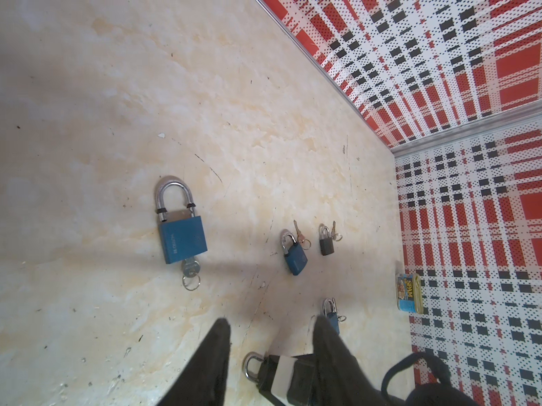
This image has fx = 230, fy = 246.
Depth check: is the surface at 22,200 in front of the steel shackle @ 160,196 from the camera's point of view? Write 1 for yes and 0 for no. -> 1
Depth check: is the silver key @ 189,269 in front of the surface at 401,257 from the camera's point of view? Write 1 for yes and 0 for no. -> 1
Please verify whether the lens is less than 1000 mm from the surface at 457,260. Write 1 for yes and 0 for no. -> 1
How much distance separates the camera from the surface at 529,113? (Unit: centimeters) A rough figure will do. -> 65 cm
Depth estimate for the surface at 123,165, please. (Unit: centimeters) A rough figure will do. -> 23 cm
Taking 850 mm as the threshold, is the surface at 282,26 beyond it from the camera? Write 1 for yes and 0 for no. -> 0
